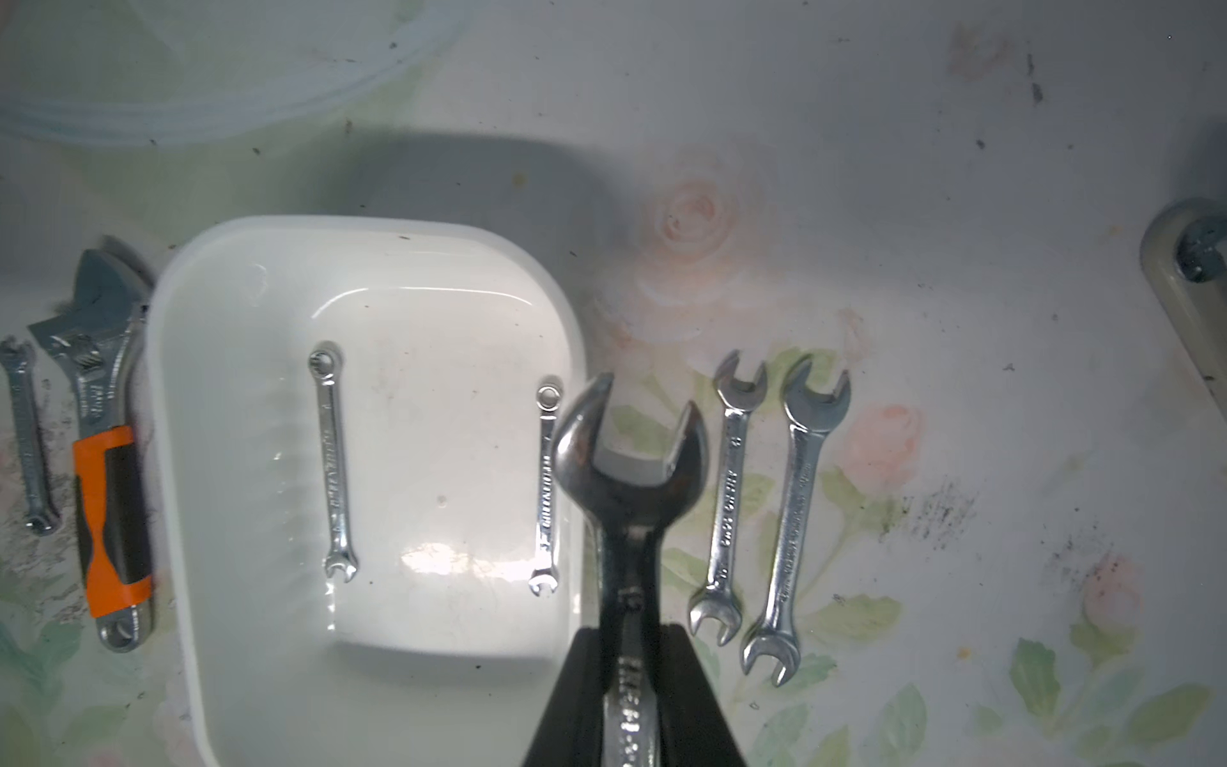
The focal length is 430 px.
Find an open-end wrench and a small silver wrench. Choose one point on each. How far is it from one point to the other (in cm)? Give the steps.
Open-end wrench: pixel (543, 576), depth ≈ 24.5 cm
Small silver wrench: pixel (326, 358), depth ≈ 22.9 cm
Offset across the image ≈ 16.1 cm
Depth offset = 24.5 - 22.9 = 1.6 cm
Distance = √(offset across the image² + depth offset²) = √(16.1² + 1.6²) = 16.2 cm
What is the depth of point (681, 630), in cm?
8.9
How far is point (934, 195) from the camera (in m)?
0.219
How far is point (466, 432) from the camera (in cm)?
23.4
